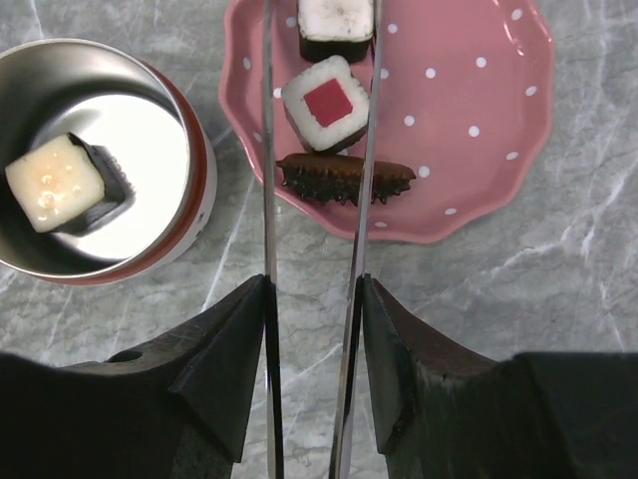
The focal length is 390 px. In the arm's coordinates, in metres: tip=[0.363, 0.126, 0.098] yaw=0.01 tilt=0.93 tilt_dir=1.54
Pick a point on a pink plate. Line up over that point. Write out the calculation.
Pink plate: pixel (478, 120)
Going straight down, the gripper lands at: (310, 276)
Offset right in the picture ~ 0.103 m
Offset up in the picture ~ 0.096 m
Picture right, in the arm's axes = (cos(yaw), sin(yaw)) = (cos(0.01), sin(0.01)) = (1.000, 0.010)
Picture up, in the arm's axes = (-sin(yaw), cos(yaw)) = (-0.010, 1.000)
Move = offset right * picture right + offset up * picture up = 0.103 * (1.000, 0.010) + 0.096 * (-0.010, 1.000) = (0.102, 0.097) m
Target = tip + move = (0.363, 0.126) + (0.102, 0.097) = (0.465, 0.223) m
Length of the move = sqrt(0.102**2 + 0.097**2) = 0.141 m
Lined up to begin with (within 0.02 m)? 0.141 >= 0.02, so no
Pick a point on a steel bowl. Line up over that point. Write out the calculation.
Steel bowl: pixel (202, 190)
Going straight down, the gripper lands at: (310, 276)
Offset right in the picture ~ -0.055 m
Offset up in the picture ~ 0.045 m
Picture right, in the arm's axes = (cos(yaw), sin(yaw)) = (cos(0.01), sin(0.01)) = (1.000, 0.010)
Picture up, in the arm's axes = (-sin(yaw), cos(yaw)) = (-0.010, 1.000)
Move = offset right * picture right + offset up * picture up = -0.055 * (1.000, 0.010) + 0.045 * (-0.010, 1.000) = (-0.055, 0.044) m
Target = tip + move = (0.363, 0.126) + (-0.055, 0.044) = (0.308, 0.170) m
Length of the move = sqrt((-0.055)**2 + 0.044**2) = 0.070 m
Lined up to begin with (within 0.02 m)? 0.070 >= 0.02, so no
